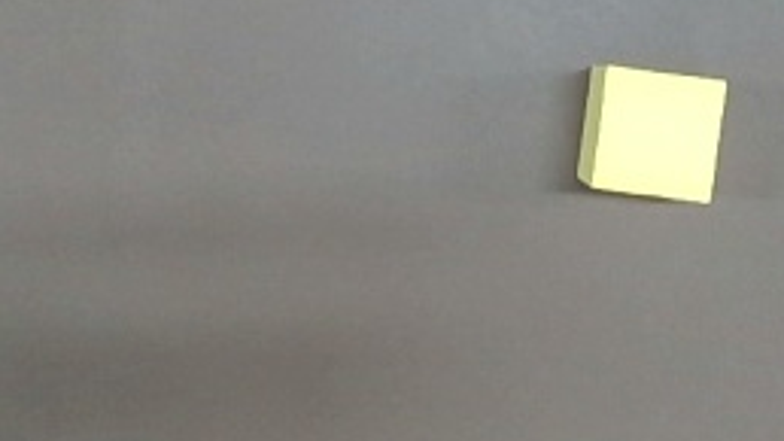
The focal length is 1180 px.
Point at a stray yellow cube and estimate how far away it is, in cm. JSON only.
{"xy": [648, 141], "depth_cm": 58.7}
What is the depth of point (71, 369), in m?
0.660
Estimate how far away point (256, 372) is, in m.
0.656
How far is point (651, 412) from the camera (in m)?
0.648
